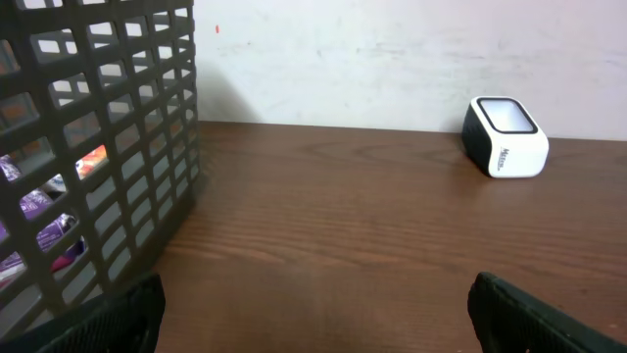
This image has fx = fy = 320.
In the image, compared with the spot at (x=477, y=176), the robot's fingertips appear lower.
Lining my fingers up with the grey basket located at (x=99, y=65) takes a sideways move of 5.0 inches to the left.
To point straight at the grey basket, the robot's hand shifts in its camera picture up.
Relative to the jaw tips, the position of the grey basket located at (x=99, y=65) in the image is higher.
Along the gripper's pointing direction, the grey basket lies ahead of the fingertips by 5.0 inches.
